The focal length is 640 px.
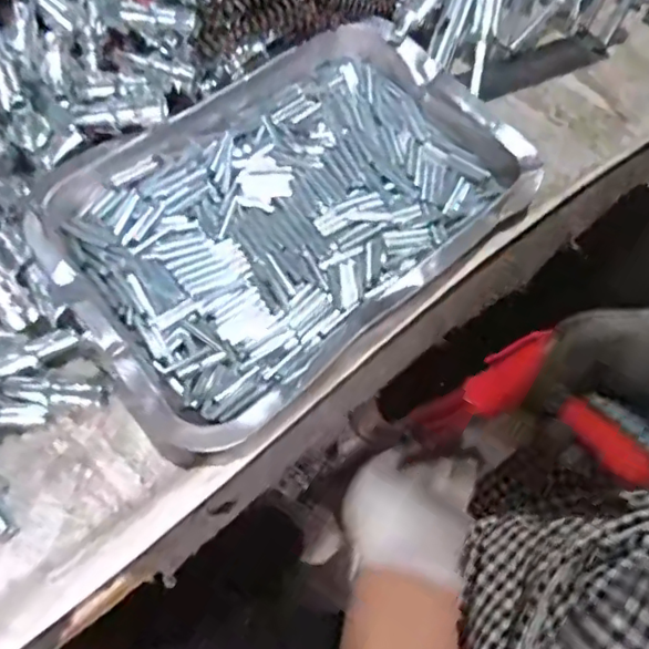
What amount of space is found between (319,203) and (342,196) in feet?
0.049

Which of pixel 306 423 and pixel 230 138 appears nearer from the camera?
pixel 306 423

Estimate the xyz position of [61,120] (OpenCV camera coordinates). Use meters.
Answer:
(-0.149, -0.116, 0.358)

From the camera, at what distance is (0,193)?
354 mm

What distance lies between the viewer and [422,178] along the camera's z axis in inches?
15.26

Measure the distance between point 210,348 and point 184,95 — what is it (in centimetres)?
15.3

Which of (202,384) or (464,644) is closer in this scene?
(202,384)

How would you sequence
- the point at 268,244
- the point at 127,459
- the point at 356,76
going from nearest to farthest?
the point at 127,459 → the point at 268,244 → the point at 356,76

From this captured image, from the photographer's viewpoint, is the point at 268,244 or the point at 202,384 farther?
the point at 268,244

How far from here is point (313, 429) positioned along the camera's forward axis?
342 millimetres

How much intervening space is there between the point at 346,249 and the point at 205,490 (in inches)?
5.98

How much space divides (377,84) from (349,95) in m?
0.020

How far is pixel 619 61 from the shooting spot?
43.2 cm

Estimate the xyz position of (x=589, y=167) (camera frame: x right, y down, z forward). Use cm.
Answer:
(16.4, -9.7, 39.2)

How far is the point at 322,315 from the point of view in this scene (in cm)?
34.9

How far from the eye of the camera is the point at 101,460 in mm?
319

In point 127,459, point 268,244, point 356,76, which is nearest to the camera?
point 127,459

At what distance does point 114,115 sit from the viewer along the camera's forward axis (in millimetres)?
349

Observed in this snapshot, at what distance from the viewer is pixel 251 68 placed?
0.389m

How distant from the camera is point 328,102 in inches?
15.90

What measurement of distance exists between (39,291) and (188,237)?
0.084m

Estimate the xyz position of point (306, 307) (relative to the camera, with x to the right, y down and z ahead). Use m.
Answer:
(-0.010, -0.010, 0.350)

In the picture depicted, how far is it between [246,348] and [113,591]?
0.131m
